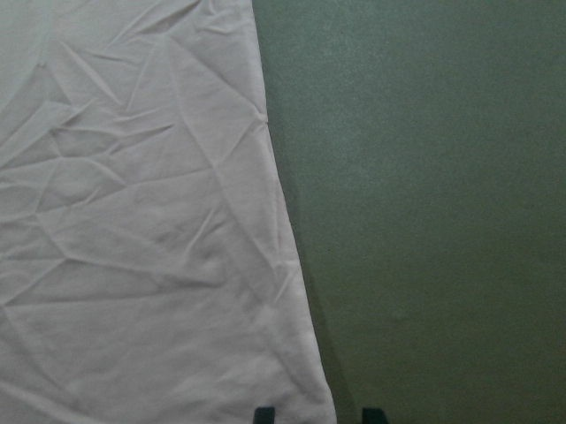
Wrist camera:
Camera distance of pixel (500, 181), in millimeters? Roughly 180 mm.
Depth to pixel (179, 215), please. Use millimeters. Estimated at 182 mm.
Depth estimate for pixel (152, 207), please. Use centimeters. Somewhere near 18 cm.
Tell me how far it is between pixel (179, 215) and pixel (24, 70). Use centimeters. Approximately 12 cm.
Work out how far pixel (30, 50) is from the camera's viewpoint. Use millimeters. Roughly 216 mm from the viewpoint.
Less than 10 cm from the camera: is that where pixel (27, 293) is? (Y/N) N
